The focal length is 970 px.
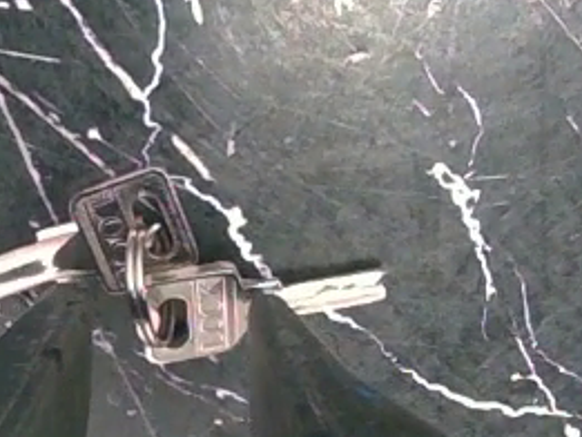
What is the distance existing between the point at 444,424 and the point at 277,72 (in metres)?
0.074

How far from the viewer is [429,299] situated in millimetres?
165

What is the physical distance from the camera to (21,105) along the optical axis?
13.6 centimetres

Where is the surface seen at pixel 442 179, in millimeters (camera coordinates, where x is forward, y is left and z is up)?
(156, -23, 6)

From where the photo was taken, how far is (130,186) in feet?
0.476

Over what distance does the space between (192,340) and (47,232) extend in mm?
30

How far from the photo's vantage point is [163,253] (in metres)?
0.151

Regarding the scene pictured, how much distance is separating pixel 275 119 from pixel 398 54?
20mm

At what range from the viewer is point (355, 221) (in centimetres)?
15.6

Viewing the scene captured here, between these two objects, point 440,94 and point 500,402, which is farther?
point 500,402

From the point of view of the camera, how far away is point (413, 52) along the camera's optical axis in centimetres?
14.5

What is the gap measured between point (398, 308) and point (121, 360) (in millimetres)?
47

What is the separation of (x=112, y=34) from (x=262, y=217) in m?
0.037

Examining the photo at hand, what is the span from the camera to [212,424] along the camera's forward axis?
0.552 feet

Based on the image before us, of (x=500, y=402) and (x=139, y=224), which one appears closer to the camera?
(x=139, y=224)

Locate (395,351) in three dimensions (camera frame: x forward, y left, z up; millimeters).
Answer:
(169, -17, -23)

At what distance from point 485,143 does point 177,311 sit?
0.055m

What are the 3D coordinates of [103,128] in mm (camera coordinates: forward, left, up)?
(140, 28, 13)

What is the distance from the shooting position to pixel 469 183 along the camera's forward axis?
15.7 centimetres

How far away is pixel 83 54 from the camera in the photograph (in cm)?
13.5
